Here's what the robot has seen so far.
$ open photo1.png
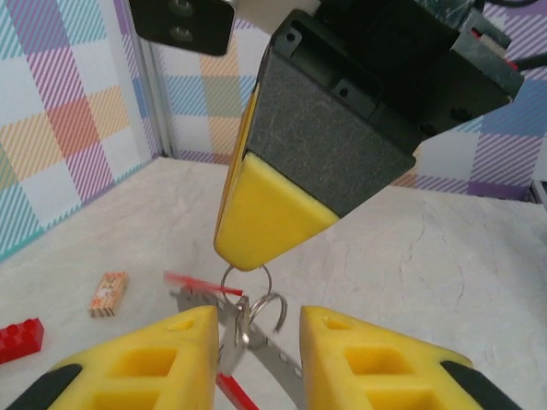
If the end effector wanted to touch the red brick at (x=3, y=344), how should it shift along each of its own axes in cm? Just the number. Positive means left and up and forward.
[+25.7, -22.9, +19.2]

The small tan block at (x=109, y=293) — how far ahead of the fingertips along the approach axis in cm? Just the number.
26.0

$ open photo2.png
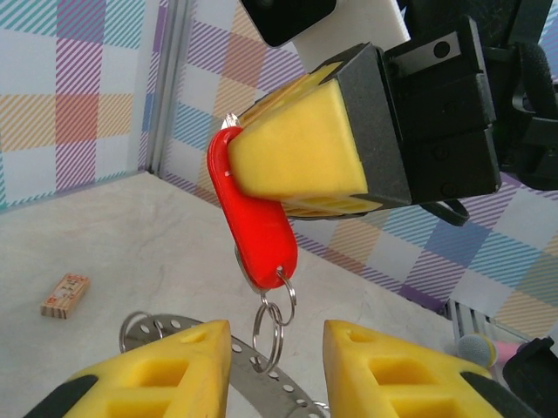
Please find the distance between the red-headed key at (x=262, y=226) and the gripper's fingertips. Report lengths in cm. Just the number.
3.1

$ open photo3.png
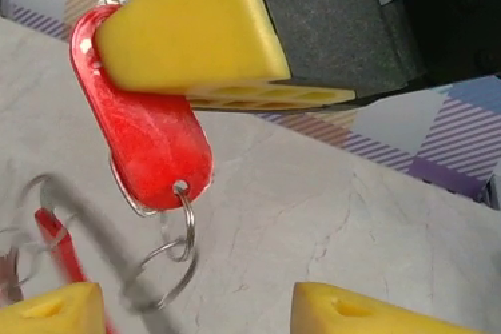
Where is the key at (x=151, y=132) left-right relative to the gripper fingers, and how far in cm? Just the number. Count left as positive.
+1.0

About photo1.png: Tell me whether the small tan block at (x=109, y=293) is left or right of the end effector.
left

